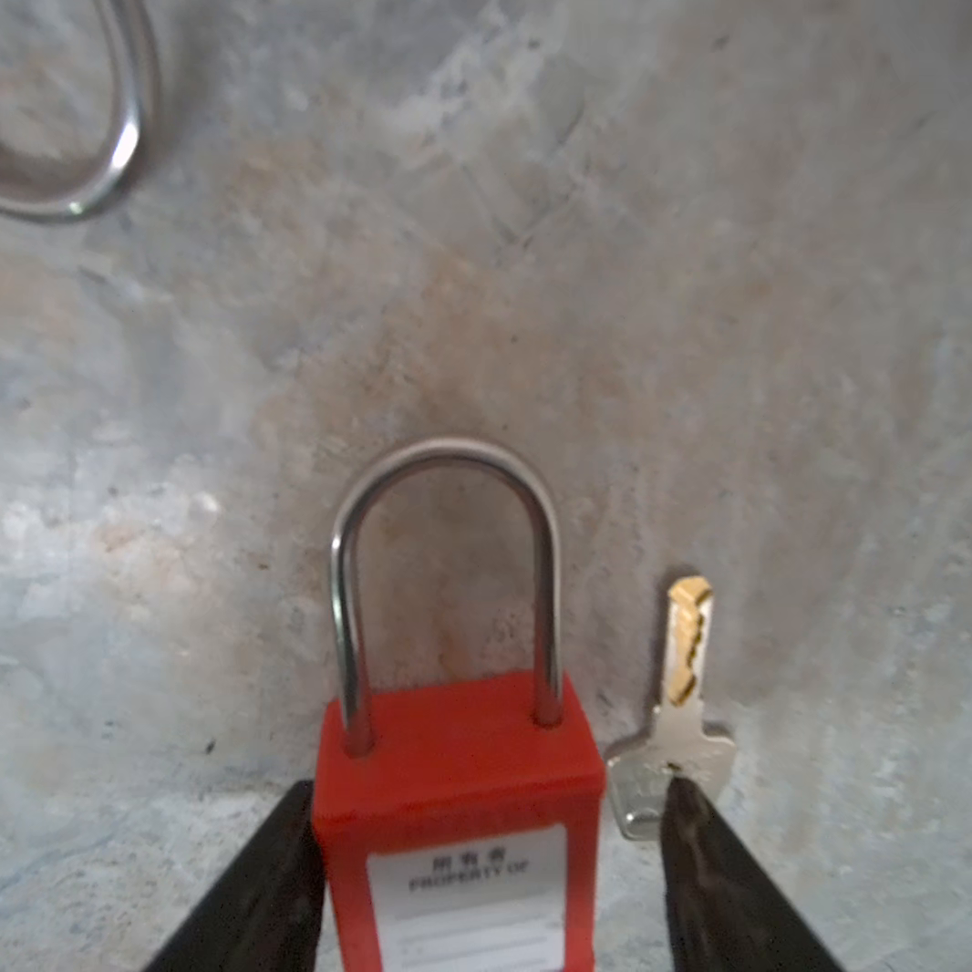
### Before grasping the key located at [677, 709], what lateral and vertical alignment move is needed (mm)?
right 35 mm and up 5 mm

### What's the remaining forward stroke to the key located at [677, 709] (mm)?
15 mm

